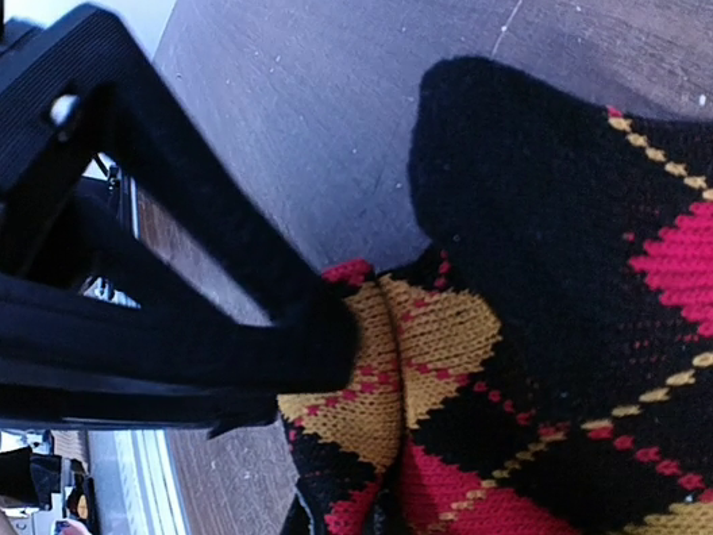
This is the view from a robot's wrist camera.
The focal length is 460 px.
### The spot at 632,61 closer than 4in to the lens? Write 1 for yes and 0 for no.
1

### Camera-wise, the spot at 301,27 or the spot at 698,369, which is closer?
spot at 698,369

### How far is the spot at 359,454 located from the spot at 698,369 in inches? Round it. Just the number.
2

### Looking at this photo, is the spot at 534,455 farther from the camera than the spot at 96,480? Write 1 for yes and 0 for no.
0

### Please compute the straight-line distance between the spot at 632,61 and the spot at 301,27. Use inches. Round it. Just the number.
5

